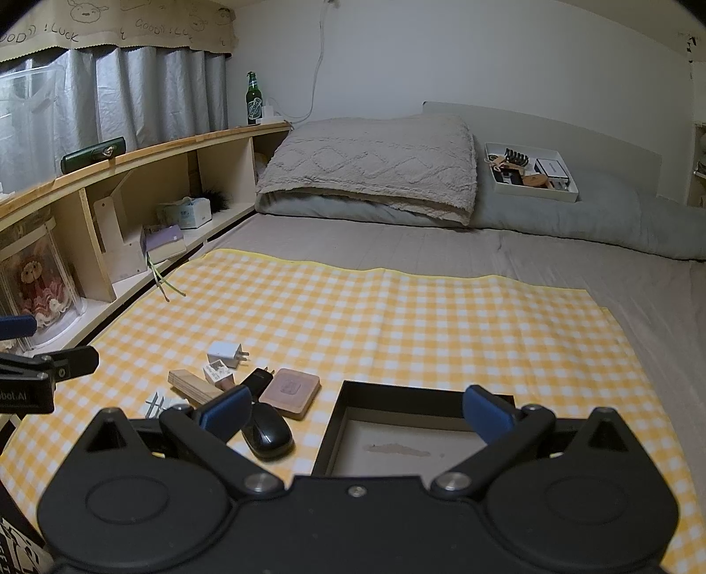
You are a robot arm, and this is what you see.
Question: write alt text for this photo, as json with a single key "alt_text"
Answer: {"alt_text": "a robot gripper over a bed covered with a yellow and white checked cloth, with a black-sided box and a few small items on it"}

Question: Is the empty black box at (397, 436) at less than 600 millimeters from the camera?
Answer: Yes

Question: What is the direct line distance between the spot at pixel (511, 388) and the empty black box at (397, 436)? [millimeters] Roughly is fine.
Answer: Approx. 188 millimeters

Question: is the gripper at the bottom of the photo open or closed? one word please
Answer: open

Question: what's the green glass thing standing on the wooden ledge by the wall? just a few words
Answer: a green bottle

